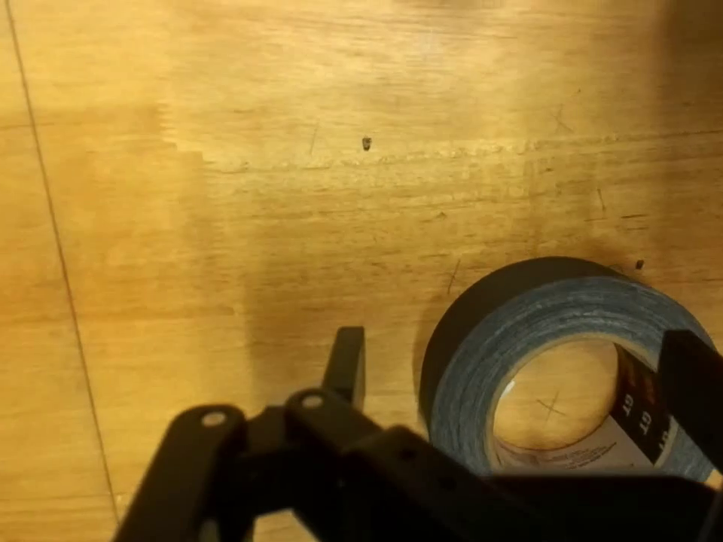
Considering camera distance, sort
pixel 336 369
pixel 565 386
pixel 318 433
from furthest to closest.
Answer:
pixel 565 386, pixel 336 369, pixel 318 433

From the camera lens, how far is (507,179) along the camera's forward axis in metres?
0.25

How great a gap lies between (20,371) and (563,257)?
0.26 m

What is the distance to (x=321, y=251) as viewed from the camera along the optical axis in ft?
0.85

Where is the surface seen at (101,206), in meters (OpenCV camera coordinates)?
(-0.116, -0.029, 0.259)

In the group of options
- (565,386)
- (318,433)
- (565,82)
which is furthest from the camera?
(565,386)

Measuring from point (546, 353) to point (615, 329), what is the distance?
57 millimetres

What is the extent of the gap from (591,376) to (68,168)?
262 millimetres

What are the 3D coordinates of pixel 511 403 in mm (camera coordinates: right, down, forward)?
(76, 67, 272)

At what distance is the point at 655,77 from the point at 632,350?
0.12 metres

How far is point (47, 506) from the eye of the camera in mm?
292

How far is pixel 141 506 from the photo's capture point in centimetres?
8.7

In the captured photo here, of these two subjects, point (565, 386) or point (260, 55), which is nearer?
point (260, 55)

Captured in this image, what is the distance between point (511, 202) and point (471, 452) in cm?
11.3

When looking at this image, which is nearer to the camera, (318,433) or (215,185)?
(318,433)

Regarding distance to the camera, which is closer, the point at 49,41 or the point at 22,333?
the point at 49,41

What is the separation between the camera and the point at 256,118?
249 mm

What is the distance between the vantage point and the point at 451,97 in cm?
24.4

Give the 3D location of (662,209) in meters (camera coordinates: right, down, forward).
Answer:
(0.142, -0.029, 0.250)

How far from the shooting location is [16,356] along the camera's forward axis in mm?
276

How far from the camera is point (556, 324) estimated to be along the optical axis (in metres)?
0.21

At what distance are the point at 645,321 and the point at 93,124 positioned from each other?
0.25 metres

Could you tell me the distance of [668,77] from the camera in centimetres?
23.9
